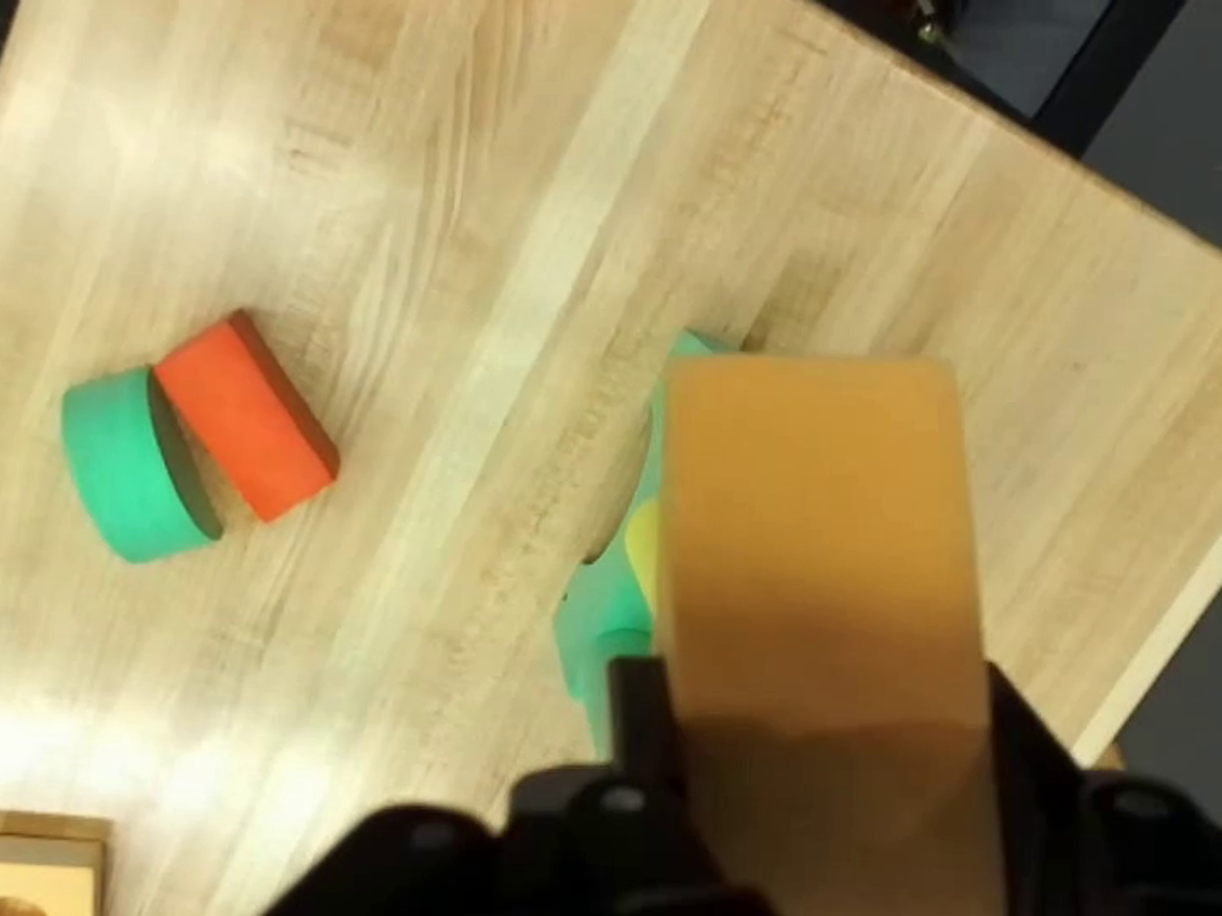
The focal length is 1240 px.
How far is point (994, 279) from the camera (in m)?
0.549
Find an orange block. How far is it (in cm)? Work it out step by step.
Location: (222, 377)
Edges: (196, 337), (301, 499)
Apparent size = √((301 - 196)² + (499 - 337)²) = 193 px
Physical size ≈ 7.4 cm
Distance = focal length · physical size / apparent size = 1240 · 7.4 / 193 = 47.5 cm
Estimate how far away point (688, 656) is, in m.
0.154
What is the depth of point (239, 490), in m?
0.506
